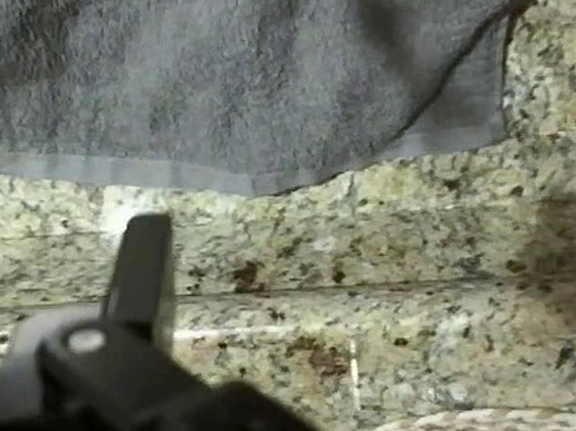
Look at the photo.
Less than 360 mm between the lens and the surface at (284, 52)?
no
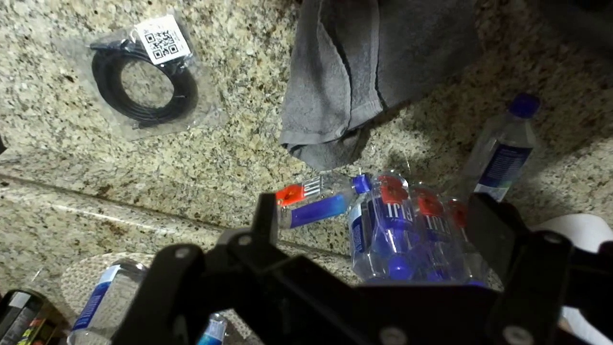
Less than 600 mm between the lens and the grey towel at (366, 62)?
yes
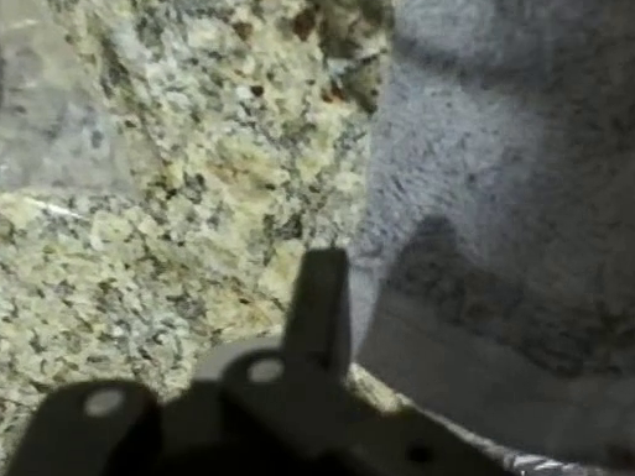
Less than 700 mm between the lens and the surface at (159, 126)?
yes
